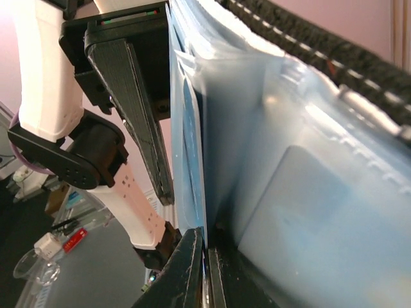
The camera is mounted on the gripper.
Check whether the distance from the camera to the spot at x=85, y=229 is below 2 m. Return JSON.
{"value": true}

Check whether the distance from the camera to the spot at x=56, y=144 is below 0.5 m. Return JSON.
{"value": true}

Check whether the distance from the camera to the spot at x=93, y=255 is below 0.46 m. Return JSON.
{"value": false}

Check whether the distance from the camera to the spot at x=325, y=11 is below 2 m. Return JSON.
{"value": true}

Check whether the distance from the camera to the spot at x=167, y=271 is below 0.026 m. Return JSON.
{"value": false}

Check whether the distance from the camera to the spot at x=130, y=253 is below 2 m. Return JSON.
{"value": true}

